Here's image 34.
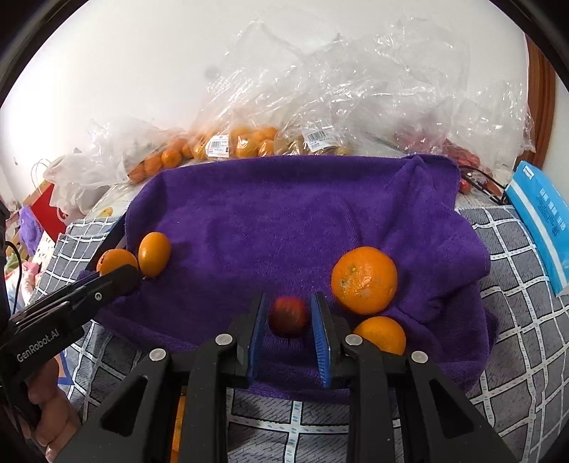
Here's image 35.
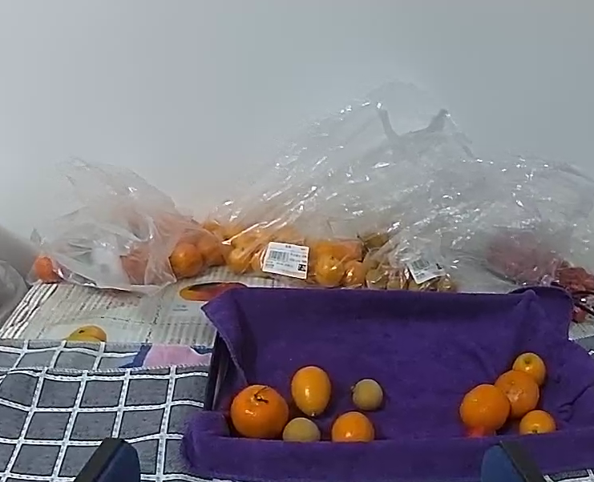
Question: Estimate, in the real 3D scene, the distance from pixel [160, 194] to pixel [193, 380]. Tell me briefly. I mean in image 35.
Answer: The Euclidean distance from pixel [160, 194] to pixel [193, 380] measures 22.0 cm.

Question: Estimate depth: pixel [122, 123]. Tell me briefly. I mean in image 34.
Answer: The image puts pixel [122, 123] at a depth of 24.2 cm.

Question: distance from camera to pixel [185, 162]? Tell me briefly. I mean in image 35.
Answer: The camera's distance to pixel [185, 162] comes out to 63.2 cm.

